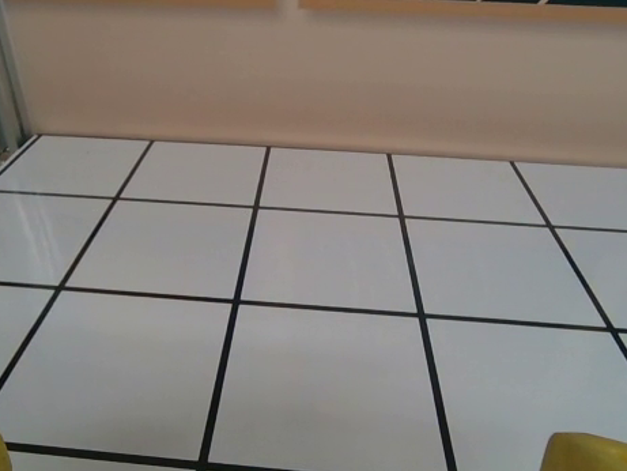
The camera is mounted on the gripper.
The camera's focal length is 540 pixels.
Along the viewing direction, how far away is point column 174, row 418?
1: 0.604 m
2: 0.992 m
3: 0.368 m
4: 0.224 m
Answer:
4
does point column 347, row 437 sit closer to the lens than point column 580, row 135 does
1: No
2: Yes
Answer:
2
Is point column 6, row 289 or is point column 199, row 402 the farther one from the camera?
1: point column 6, row 289
2: point column 199, row 402
Answer:
1
Point column 561, row 312 or point column 181, row 102: which one is nearer the camera?
1: point column 181, row 102
2: point column 561, row 312
Answer:
2
